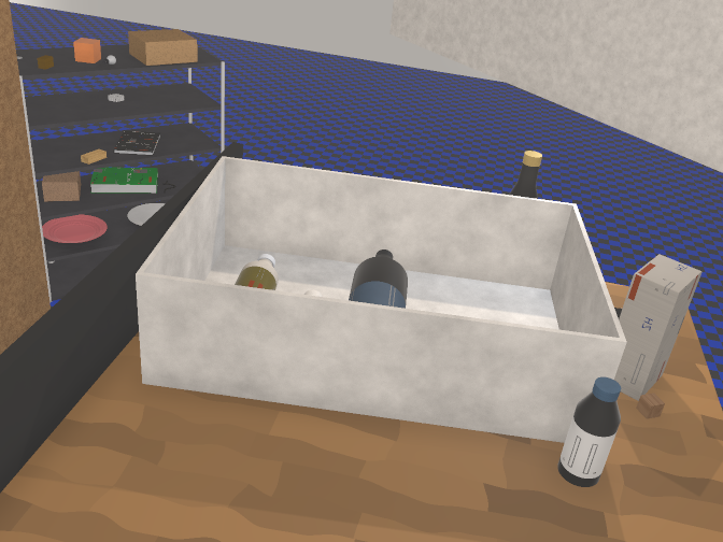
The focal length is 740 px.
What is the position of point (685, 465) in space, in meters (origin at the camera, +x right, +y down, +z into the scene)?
(0.423, 0.253, 0.951)

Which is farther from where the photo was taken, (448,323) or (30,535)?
(448,323)

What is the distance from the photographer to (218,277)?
122.8 cm

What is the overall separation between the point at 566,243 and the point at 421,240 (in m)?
0.245

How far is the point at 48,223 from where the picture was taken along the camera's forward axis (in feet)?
8.258

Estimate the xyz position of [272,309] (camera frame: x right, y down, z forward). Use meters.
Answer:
(-0.109, 0.047, 0.907)

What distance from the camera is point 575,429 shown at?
87.7 centimetres

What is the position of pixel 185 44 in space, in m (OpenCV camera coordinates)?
(-0.547, -0.704, 2.303)

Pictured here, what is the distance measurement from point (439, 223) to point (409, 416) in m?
0.405

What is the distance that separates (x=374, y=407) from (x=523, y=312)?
381 mm

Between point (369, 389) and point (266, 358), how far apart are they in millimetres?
139

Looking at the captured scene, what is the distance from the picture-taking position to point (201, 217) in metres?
1.143

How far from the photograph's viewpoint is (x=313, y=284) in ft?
4.069

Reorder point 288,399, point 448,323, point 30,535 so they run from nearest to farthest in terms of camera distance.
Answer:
point 30,535 → point 448,323 → point 288,399

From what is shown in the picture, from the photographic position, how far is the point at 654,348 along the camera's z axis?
1.013 metres

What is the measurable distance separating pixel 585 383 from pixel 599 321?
0.339ft

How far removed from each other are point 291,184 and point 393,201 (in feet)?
0.577

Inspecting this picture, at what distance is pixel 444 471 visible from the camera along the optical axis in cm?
90.1

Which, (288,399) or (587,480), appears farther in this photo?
(288,399)

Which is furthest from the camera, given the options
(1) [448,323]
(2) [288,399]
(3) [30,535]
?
(2) [288,399]

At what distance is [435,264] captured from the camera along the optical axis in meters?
1.300

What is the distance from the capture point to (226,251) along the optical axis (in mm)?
1308
